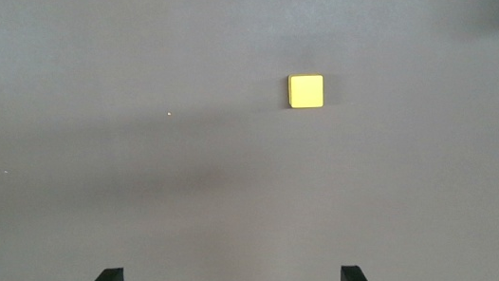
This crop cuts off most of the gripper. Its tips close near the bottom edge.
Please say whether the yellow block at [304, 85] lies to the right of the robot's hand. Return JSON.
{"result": true}
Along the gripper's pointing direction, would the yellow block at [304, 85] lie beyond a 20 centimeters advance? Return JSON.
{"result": true}
